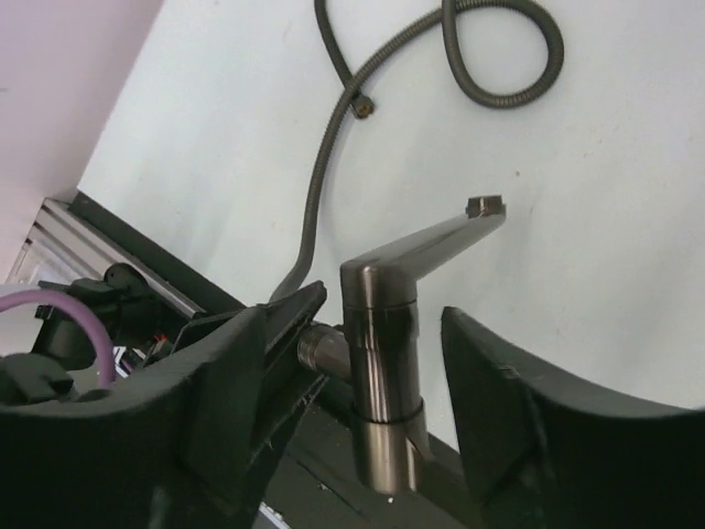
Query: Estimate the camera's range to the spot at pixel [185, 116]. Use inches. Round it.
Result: 23 in or so.
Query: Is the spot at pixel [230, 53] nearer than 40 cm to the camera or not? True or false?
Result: false
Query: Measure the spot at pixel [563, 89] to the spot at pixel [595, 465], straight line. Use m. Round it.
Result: They're about 0.42 m apart.
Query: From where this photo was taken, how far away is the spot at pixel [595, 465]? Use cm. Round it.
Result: That's 5 cm.
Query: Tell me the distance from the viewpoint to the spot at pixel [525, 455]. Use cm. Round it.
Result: Roughly 7 cm from the viewpoint.
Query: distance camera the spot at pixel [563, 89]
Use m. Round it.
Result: 0.39 m from the camera.
